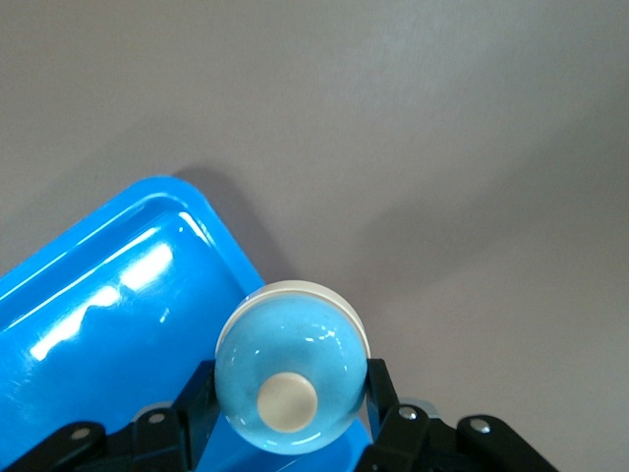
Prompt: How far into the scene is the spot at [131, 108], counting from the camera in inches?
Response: about 10.7 inches

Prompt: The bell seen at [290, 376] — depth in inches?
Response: about 4.9 inches

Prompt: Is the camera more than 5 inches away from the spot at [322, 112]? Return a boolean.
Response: true

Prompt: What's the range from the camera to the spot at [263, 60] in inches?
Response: about 10.6 inches

